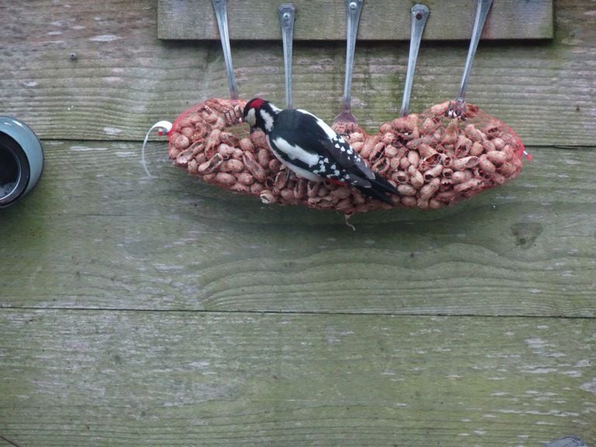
> What is the direct line distance between the white plastic tie at x=161, y=132 and pixel x=17, y=310 (meters)? Number only.
0.32
> What's the range from the camera to pixel x=67, y=47 (meters)? Number only.
1.50
> Camera distance of the white plastic tie (meters)? Number only.
1.47
> The woodpecker at x=313, y=147 is how far from the camera (meters)? Number only.
1.38
> Where along the depth axis is pixel x=215, y=192, counting from the camera (meters)? Number only.
1.51
